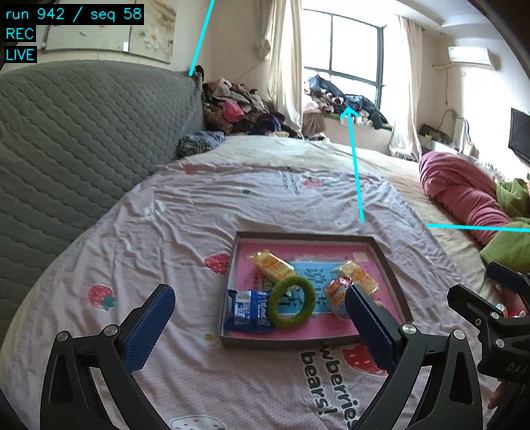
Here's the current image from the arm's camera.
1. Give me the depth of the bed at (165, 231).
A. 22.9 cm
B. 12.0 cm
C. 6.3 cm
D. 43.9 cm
D.
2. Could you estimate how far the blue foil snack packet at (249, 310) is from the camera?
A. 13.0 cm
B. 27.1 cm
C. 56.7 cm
B.
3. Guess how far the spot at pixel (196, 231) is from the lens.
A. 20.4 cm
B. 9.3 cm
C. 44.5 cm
C.
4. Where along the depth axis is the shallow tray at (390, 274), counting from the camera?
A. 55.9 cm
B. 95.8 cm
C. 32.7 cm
C.
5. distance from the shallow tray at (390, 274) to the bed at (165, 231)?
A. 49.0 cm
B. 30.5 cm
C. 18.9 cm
A.
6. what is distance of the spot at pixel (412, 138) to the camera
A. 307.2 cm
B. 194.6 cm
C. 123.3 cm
B.
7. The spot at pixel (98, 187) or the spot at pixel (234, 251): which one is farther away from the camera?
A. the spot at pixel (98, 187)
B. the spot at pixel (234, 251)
A.
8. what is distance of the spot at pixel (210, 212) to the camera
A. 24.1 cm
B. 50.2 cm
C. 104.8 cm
B.
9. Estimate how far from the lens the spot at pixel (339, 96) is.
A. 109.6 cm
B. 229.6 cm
B.
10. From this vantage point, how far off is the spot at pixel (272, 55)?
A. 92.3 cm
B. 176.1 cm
B.
